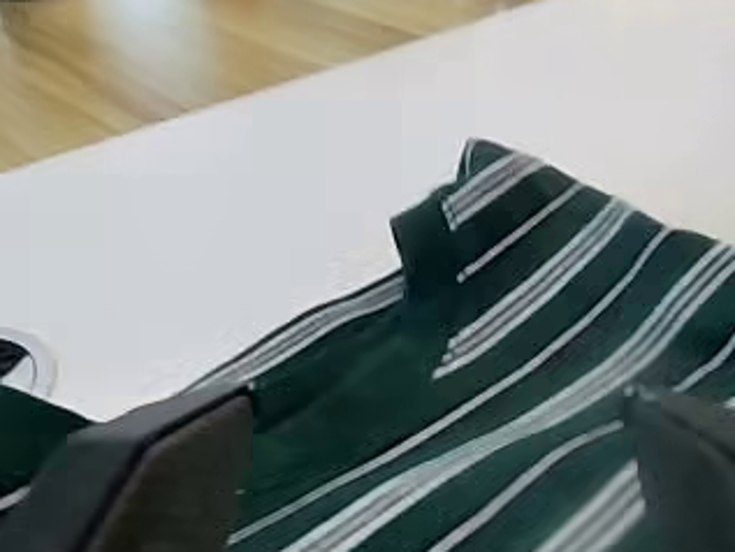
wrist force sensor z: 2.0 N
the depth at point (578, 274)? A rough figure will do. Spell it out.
two hundred thirty-nine millimetres
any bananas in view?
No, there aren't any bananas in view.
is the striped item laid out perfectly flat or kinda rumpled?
Somewhat rumpled
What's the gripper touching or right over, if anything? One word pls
Fabric
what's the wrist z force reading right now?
The wrist z force reads 2.0 N.
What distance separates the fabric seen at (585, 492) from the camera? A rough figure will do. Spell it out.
one hundred seventy-four millimetres
